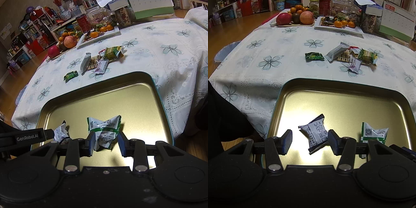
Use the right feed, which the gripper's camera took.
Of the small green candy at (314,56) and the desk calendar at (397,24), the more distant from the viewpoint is the desk calendar.
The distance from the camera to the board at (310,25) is 51.8cm.
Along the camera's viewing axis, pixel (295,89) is 27.5cm out.
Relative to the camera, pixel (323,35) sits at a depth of 46.1cm.
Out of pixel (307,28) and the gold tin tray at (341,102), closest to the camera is the gold tin tray at (341,102).
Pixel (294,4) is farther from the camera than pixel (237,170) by 171.6cm.
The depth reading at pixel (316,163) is 19.2cm.
